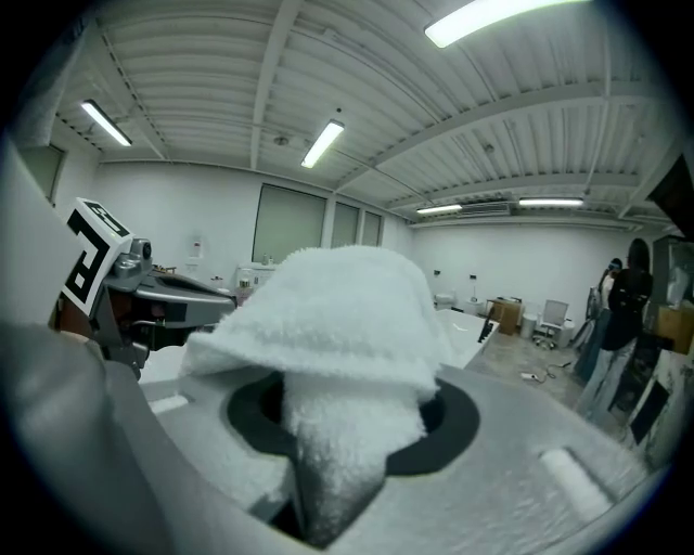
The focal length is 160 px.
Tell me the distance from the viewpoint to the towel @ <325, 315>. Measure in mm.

Somewhere near 62 millimetres.

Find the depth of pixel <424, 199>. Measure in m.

The camera is 3.543 metres from pixel <424, 199>.

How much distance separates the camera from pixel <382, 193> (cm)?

Approximately 407.2 centimetres.

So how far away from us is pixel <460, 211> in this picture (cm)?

The depth is 376.1 centimetres.

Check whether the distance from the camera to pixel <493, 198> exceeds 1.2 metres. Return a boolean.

True

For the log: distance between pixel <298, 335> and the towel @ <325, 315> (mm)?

Around 13 millimetres, point to point.

